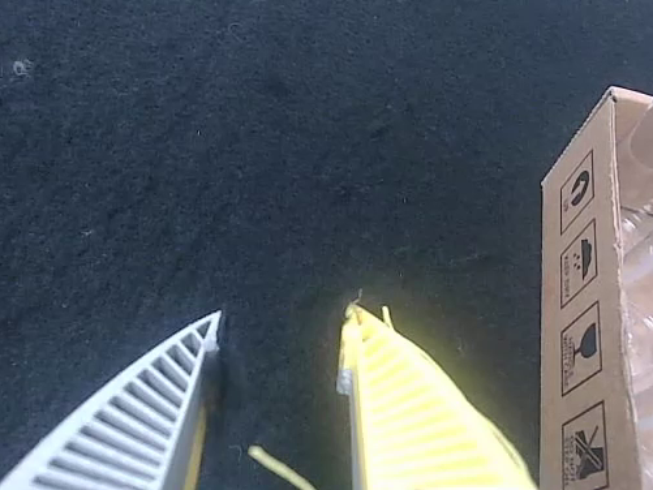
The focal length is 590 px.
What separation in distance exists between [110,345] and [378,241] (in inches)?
3.62

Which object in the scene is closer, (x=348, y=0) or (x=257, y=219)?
(x=257, y=219)

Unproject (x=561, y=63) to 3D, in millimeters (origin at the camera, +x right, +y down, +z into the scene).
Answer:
(106, -82, 272)

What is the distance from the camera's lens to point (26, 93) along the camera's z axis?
22.9cm

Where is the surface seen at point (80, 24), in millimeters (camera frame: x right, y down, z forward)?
(-109, -98, 260)

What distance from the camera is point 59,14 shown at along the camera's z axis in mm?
262

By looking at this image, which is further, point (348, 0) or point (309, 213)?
point (348, 0)

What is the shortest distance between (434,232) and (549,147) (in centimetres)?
6.9

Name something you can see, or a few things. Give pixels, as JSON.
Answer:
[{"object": "box", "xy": [584, 321]}]

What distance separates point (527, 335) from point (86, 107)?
7.13 inches

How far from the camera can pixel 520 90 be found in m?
0.258

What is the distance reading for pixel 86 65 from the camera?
24.3cm

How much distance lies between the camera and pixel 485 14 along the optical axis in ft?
0.961

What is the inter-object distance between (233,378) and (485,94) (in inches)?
6.42

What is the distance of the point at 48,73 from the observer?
23.8 centimetres

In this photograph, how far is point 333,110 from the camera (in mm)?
240

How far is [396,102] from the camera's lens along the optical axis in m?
0.246

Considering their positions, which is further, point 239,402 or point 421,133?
point 421,133
